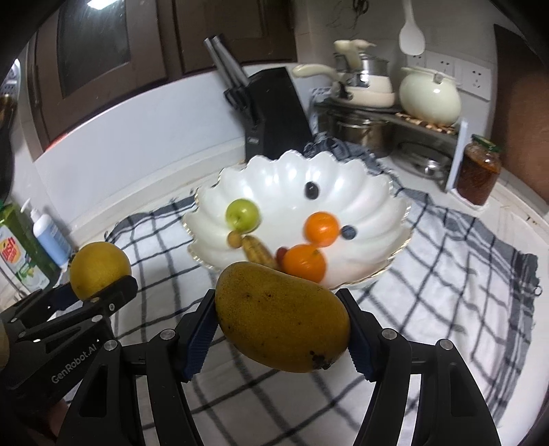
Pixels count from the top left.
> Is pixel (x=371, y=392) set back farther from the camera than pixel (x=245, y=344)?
yes
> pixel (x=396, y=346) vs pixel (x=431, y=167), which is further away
pixel (x=431, y=167)
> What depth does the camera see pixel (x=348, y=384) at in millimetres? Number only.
153
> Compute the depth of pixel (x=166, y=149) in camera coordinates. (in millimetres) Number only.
407
